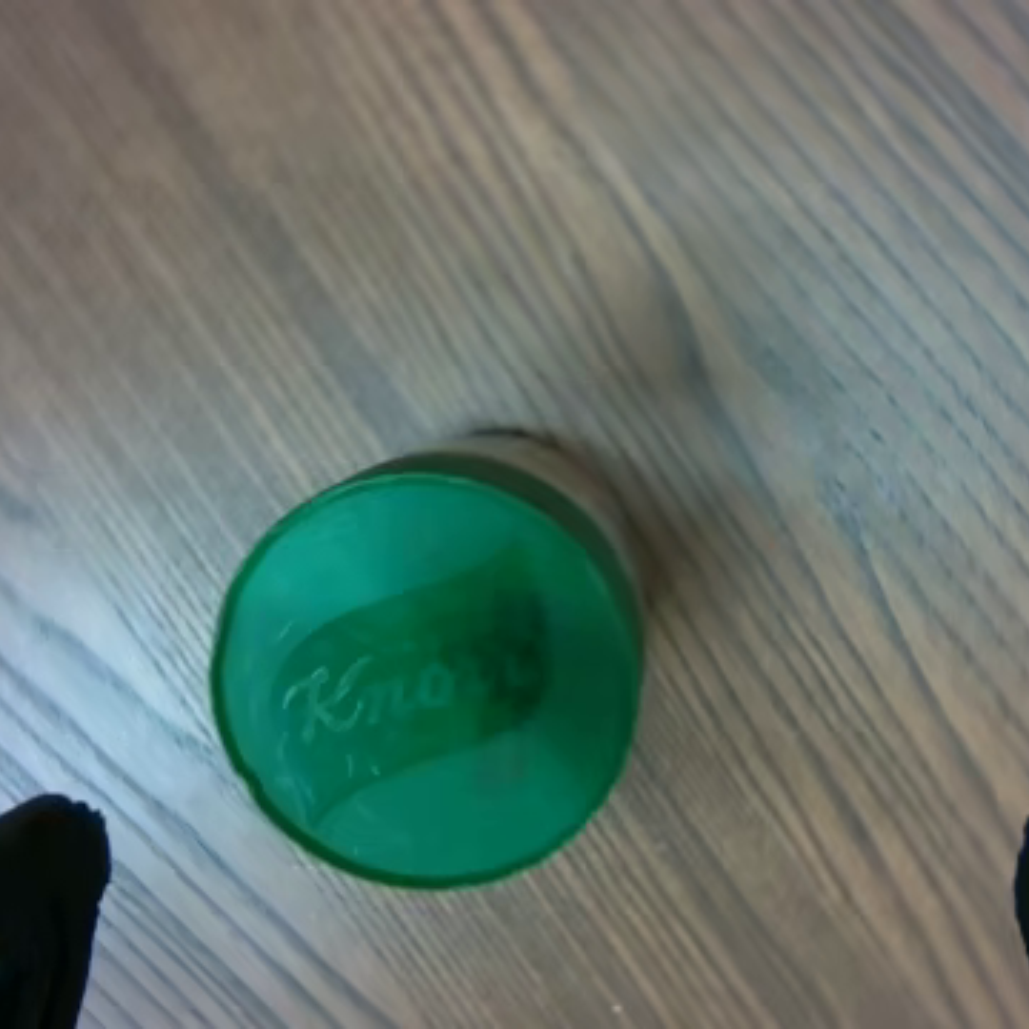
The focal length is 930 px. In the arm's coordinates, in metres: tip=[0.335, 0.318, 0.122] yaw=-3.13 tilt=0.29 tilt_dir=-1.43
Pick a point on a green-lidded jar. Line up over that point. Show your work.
Green-lidded jar: at (430, 624)
Spot straight below the gripper: (588, 707)
Error right in the picture ~ -0.024 m
Error up in the picture ~ 0.012 m
Picture right, in the arm's axes = (cos(yaw), sin(yaw)) = (cos(-3.13), sin(-3.13)) = (-1.000, -0.012)
Picture up, in the arm's axes = (-sin(yaw), cos(yaw)) = (0.012, -1.000)
Move = error right * picture right + error up * picture up = -0.024 * (-1.000, -0.012) + 0.012 * (0.012, -1.000) = (0.024, -0.012) m
Target = tip + move = (0.335, 0.318) + (0.024, -0.012) = (0.359, 0.306) m
Length of the move = sqrt(0.024**2 + (-0.012)**2) = 0.027 m
Lined up before moving (within 0.02 m)? 0.027 >= 0.02, so no
